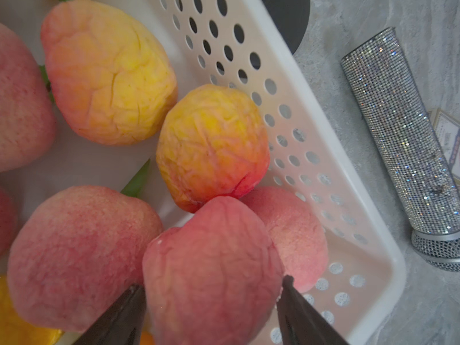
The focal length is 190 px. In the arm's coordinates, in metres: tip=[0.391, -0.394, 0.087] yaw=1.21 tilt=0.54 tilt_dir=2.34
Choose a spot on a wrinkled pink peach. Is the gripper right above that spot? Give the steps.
Wrinkled pink peach: pixel (213, 267)
Spot straight below the gripper: (214, 288)
Gap right in the picture ≈ -0.006 m
Gap up in the picture ≈ 0.019 m
Picture right, in the arm's axes = (cos(yaw), sin(yaw)) = (cos(1.21), sin(1.21)) = (0.353, 0.936)
Picture up, in the arm's axes = (-sin(yaw), cos(yaw)) = (-0.936, 0.353)
Move = gap right · picture right + gap up · picture up = -0.006 · (0.353, 0.936) + 0.019 · (-0.936, 0.353) = (-0.020, 0.001) m
Target = tip + move = (0.391, -0.394) + (-0.020, 0.001) = (0.371, -0.393) m
Distance to move = √((-0.020)² + 0.001²) = 0.02002 m
Lined up (within 0.02 m)? 0.02002 ≥ 0.02, so no
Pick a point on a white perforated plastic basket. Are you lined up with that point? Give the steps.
White perforated plastic basket: pixel (355, 295)
Spot straight below the gripper: (214, 288)
Gap right in the picture ≈ 0.090 m
Gap up in the picture ≈ -0.017 m
Picture right, in the arm's axes = (cos(yaw), sin(yaw)) = (cos(1.21), sin(1.21)) = (0.353, 0.936)
Picture up, in the arm's axes = (-sin(yaw), cos(yaw)) = (-0.936, 0.353)
Move = gap right · picture right + gap up · picture up = 0.090 · (0.353, 0.936) + (-0.017) · (-0.936, 0.353) = (0.048, 0.078) m
Target = tip + move = (0.391, -0.394) + (0.048, 0.078) = (0.439, -0.316) m
Distance to move = √(0.048² + 0.078²) = 0.092 m
Lined up (within 0.02 m)? 0.092 ≥ 0.02, so no
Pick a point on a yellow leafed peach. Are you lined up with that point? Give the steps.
Yellow leafed peach: pixel (111, 76)
Spot straight below the gripper: (214, 288)
Gap right in the picture ≈ -0.047 m
Gap up in the picture ≈ 0.093 m
Picture right, in the arm's axes = (cos(yaw), sin(yaw)) = (cos(1.21), sin(1.21)) = (0.353, 0.936)
Picture up, in the arm's axes = (-sin(yaw), cos(yaw)) = (-0.936, 0.353)
Move = gap right · picture right + gap up · picture up = -0.047 · (0.353, 0.936) + 0.093 · (-0.936, 0.353) = (-0.104, -0.011) m
Target = tip + move = (0.391, -0.394) + (-0.104, -0.011) = (0.287, -0.405) m
Distance to move = √((-0.104)² + (-0.011)²) = 0.105 m
Lined up (within 0.02 m)? 0.105 ≥ 0.02, so no
